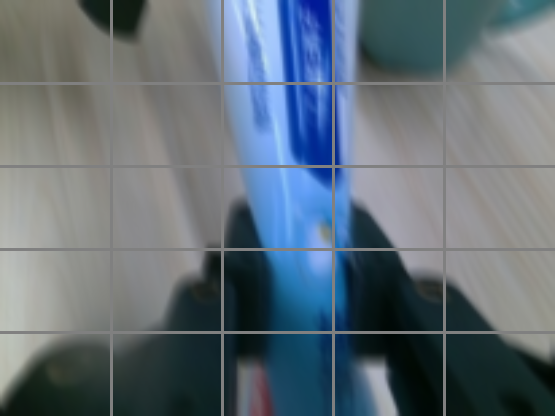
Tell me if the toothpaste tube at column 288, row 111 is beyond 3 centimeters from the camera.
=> Yes.
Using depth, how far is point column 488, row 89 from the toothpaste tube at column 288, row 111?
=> 20 centimeters.
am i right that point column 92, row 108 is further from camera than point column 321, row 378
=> Yes.
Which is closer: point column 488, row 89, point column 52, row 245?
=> Point column 52, row 245.
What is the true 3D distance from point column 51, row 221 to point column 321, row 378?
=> 18 centimeters.
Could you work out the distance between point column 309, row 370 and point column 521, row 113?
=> 21 centimeters.
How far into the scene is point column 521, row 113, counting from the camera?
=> 22 centimeters.
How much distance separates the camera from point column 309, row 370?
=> 8 centimeters.
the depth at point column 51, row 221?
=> 19 centimeters.
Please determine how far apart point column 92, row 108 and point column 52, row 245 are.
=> 9 centimeters.
